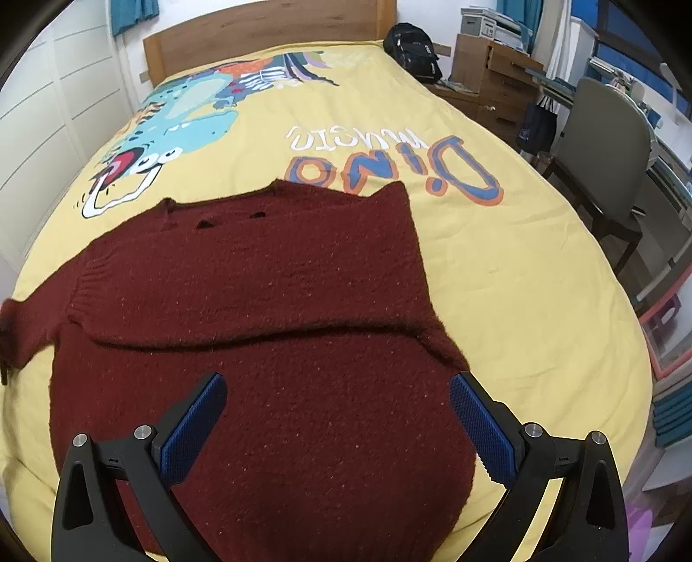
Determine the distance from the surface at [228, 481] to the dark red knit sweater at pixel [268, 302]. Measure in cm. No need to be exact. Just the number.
17
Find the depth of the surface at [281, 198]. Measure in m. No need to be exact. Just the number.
0.33
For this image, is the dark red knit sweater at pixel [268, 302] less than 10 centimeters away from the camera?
No.
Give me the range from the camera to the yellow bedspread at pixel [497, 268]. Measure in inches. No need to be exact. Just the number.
11
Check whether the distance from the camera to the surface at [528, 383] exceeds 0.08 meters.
Yes.
